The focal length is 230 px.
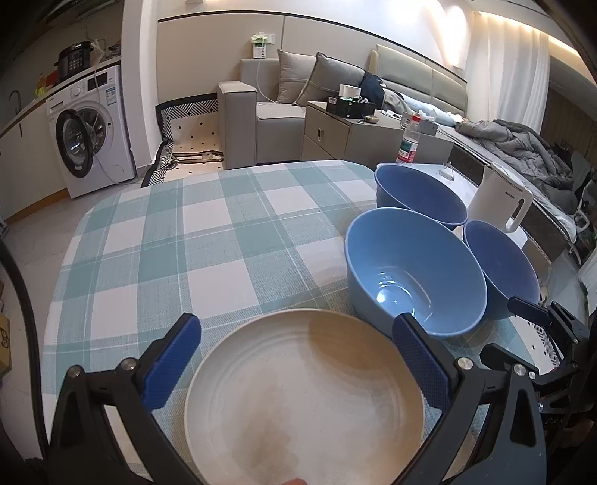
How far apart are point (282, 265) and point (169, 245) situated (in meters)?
0.168

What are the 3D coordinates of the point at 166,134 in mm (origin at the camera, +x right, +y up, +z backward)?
(-1104, 962, -1544)

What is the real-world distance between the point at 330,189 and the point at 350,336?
0.306 metres

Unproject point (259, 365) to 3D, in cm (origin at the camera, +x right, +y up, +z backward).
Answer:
(-3.4, -10.8, -18.7)

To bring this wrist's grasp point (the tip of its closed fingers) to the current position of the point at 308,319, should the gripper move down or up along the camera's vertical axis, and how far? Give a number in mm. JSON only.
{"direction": "down", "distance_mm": 31}

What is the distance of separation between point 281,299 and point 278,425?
0.140 meters

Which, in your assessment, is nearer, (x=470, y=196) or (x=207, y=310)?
(x=207, y=310)

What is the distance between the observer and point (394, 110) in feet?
4.278

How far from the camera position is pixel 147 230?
1.017 feet

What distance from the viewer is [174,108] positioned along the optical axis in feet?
4.648

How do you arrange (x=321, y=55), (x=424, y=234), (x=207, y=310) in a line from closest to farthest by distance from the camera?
(x=207, y=310)
(x=424, y=234)
(x=321, y=55)

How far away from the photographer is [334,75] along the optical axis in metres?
1.206

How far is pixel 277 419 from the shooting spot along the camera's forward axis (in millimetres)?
158

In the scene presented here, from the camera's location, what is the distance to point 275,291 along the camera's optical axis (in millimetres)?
262

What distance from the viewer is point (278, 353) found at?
0.641 ft

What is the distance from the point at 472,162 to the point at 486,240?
136.1 cm

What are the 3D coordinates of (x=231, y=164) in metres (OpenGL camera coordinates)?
(-0.402, 0.507, -1.296)

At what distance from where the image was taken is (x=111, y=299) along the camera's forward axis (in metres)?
0.217

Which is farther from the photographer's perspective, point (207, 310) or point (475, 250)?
point (475, 250)

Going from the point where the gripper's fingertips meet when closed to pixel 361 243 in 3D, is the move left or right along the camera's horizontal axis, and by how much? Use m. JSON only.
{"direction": "right", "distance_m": 0.069}

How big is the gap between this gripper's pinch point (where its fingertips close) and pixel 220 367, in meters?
0.098

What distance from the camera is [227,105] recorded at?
100.3 cm

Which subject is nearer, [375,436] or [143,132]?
[375,436]

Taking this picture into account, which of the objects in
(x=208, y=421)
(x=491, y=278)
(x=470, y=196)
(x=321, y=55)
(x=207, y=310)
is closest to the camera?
(x=208, y=421)

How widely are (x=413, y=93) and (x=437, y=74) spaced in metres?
0.576

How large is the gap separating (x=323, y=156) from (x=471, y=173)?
110.7 cm

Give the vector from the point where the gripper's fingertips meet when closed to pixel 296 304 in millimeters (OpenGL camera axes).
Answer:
(0, -29, -122)
